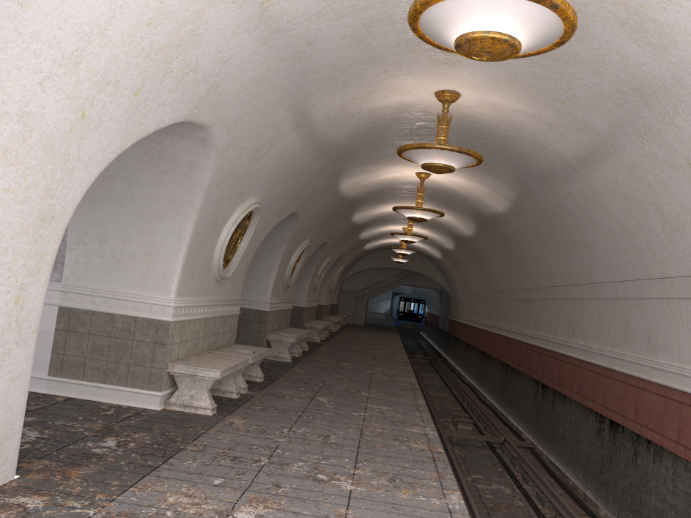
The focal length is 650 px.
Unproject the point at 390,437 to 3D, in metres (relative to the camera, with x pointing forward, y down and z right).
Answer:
(7.28, 2.00, 0.51)

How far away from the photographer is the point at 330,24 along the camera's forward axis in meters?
5.40

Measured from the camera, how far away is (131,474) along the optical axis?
15.7 ft

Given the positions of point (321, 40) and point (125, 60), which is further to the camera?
point (321, 40)

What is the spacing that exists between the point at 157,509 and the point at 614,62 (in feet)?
16.2

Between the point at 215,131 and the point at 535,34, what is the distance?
10.7ft

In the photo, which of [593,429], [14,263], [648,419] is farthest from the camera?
[593,429]

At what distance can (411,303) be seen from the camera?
4805cm

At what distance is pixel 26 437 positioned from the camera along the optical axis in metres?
5.39

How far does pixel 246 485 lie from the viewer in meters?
4.88

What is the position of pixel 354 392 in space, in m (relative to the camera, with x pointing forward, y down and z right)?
(10.24, 2.11, 0.14)

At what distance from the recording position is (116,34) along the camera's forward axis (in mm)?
3827

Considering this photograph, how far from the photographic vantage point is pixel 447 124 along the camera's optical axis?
7543 millimetres

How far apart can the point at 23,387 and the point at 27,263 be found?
861mm

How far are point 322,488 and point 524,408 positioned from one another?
34.1ft

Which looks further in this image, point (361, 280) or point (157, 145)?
point (361, 280)

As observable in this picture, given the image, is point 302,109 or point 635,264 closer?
point 302,109

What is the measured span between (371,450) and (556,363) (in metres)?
6.55

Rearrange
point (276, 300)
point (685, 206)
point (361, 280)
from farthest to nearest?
point (361, 280), point (276, 300), point (685, 206)

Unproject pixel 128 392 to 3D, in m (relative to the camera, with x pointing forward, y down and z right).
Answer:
(7.13, 1.47, -2.38)

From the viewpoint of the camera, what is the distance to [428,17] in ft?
12.7

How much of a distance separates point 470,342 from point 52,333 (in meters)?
18.4

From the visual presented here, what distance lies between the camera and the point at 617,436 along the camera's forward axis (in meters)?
8.87
